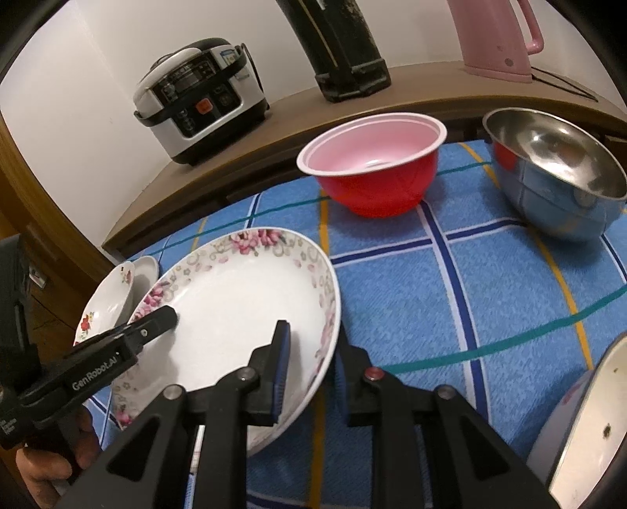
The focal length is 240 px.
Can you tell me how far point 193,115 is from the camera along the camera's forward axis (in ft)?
0.92

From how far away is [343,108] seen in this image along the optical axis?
249mm

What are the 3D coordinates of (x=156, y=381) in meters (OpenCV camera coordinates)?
(-0.112, 0.085, 0.140)

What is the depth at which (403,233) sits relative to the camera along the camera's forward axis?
0.518 feet

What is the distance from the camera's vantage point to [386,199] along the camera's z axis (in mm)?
148

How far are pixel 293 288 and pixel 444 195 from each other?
138mm

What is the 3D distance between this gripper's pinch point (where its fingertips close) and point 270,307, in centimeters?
3.8

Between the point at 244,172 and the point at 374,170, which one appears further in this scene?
the point at 244,172

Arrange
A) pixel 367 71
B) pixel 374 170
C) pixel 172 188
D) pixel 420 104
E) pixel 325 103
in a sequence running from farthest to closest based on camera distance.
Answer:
pixel 172 188 > pixel 325 103 > pixel 367 71 > pixel 420 104 > pixel 374 170

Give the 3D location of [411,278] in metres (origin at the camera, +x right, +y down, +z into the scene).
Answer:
(0.064, 0.007, 0.135)

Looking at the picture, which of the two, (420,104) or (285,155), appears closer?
(420,104)

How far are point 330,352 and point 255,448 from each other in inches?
1.99

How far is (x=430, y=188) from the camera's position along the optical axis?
0.567 ft

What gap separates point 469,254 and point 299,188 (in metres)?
0.18

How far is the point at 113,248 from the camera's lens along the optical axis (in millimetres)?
417

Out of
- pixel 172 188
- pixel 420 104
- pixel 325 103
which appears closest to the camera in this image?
pixel 420 104

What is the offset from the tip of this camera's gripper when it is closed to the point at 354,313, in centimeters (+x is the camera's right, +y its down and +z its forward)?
(2.8, -1.0, 0.8)

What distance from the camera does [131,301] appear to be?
210 millimetres

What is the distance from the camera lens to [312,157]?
183 millimetres

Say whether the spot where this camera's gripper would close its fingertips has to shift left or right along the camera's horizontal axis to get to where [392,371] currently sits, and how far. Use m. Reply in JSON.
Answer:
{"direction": "right", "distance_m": 0.042}

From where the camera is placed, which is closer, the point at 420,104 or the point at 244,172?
the point at 420,104

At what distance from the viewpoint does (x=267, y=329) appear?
14.7 cm

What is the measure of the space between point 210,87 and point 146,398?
38.3 cm

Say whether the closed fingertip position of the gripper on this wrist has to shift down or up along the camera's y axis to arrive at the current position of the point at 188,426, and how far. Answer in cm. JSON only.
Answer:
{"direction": "down", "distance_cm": 1.8}

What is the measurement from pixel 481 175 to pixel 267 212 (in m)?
0.21

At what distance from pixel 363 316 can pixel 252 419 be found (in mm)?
87

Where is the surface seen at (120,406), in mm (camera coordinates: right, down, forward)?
(-123, 92, 103)
